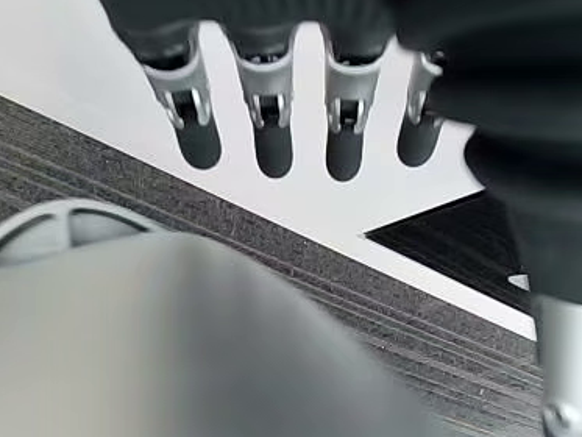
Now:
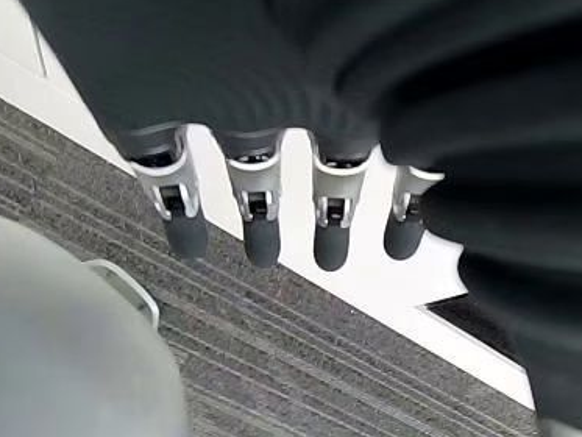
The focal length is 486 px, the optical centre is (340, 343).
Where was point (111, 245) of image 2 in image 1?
hidden
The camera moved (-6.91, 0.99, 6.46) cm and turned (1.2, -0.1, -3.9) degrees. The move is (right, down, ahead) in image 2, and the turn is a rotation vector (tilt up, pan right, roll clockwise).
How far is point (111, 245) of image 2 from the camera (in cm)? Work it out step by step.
In image 1: hidden, so can't triangulate
Depth by eye ≈ 50.8 cm
